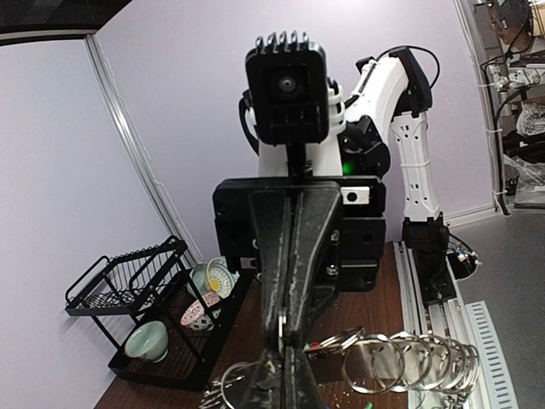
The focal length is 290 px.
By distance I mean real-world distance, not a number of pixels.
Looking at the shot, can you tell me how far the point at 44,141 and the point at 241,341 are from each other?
71.8 centimetres

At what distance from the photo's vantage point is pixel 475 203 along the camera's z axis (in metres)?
0.664

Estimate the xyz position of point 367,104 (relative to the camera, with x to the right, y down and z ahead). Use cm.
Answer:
(10.3, -12.9, 31.4)

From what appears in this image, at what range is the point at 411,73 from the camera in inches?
14.60

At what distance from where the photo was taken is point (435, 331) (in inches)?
16.63

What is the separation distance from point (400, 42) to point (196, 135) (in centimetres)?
60.8

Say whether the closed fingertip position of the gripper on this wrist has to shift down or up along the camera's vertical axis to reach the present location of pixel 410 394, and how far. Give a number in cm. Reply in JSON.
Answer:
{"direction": "down", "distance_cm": 22.1}

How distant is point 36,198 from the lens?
52.9 centimetres

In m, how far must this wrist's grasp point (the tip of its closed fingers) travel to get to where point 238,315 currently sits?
0.631

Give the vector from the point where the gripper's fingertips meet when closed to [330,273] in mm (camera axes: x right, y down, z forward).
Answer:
(25, -20, 54)

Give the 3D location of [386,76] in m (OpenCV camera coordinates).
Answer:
(0.145, -0.188, 0.347)

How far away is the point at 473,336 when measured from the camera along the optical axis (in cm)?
37.2

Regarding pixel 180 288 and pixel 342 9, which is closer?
pixel 342 9

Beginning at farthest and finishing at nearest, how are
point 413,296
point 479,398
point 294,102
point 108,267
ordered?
point 108,267, point 413,296, point 479,398, point 294,102

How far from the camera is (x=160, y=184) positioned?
914mm

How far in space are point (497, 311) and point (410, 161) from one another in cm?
31.5

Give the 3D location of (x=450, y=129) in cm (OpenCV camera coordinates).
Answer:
(42.2, -20.6, 60.6)

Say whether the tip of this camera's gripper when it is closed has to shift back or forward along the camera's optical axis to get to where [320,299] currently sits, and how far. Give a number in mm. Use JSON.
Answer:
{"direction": "forward", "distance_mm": 49}

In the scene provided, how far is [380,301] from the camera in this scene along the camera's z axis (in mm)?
555

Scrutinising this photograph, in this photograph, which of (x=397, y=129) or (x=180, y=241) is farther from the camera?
(x=180, y=241)

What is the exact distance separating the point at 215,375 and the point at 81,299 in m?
0.348

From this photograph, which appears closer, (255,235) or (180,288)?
(255,235)

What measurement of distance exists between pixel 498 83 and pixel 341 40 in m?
0.394

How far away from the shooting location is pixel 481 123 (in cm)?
57.2

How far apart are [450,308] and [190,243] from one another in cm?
84.4

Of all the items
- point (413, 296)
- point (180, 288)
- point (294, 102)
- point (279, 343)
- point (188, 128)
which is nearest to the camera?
point (279, 343)

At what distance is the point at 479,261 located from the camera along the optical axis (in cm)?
51.2
